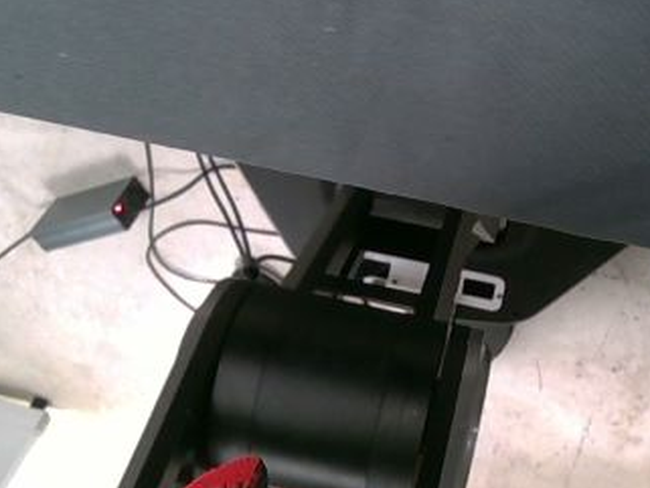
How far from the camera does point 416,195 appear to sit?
156 millimetres

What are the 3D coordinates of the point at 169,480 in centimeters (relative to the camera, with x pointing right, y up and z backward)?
(-8.4, -12.9, -43.2)

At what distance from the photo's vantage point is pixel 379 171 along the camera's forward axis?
155 millimetres

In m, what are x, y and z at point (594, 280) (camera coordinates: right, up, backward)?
(0.476, -0.064, -1.329)

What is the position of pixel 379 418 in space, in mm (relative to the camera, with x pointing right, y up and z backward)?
(32, -101, -447)

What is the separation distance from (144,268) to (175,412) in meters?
1.216

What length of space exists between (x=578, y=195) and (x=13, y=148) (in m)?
1.507

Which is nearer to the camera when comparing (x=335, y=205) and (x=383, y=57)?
(x=383, y=57)

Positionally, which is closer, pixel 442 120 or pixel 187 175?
pixel 442 120

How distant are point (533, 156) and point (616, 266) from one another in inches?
49.02

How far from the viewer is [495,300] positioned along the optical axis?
0.965 metres

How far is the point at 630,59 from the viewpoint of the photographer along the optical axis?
124 millimetres

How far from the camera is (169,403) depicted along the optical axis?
44.5cm

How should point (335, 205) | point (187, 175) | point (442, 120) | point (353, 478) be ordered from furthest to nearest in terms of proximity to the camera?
point (187, 175) → point (335, 205) → point (353, 478) → point (442, 120)

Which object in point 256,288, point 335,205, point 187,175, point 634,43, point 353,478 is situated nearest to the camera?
point 634,43

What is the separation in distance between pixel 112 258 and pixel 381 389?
49.78 inches

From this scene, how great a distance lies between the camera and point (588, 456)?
1.668 m

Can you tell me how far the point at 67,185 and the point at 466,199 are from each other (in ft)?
4.826

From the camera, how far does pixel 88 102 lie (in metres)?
0.165

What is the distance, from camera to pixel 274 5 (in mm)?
137

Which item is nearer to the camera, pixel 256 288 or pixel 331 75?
pixel 331 75

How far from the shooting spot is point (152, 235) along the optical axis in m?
1.564
